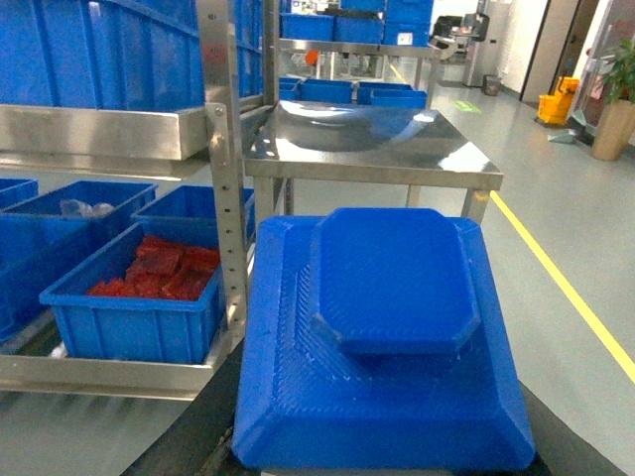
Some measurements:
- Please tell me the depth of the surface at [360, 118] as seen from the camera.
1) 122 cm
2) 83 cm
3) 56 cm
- 1) 122 cm
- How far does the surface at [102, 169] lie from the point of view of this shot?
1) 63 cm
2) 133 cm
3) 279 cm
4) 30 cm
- 1) 63 cm
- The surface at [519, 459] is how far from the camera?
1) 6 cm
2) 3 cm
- 1) 6 cm
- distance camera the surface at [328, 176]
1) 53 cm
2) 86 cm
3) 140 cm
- 2) 86 cm
